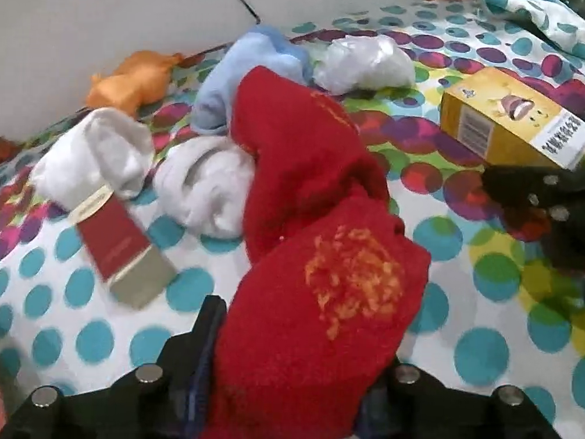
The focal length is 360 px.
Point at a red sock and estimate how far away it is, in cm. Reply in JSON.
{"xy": [326, 303], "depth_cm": 8.8}
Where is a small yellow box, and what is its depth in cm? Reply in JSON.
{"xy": [493, 113], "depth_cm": 15.7}
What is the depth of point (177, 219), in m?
0.170
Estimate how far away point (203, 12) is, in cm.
29.6
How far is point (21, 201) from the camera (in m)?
0.238
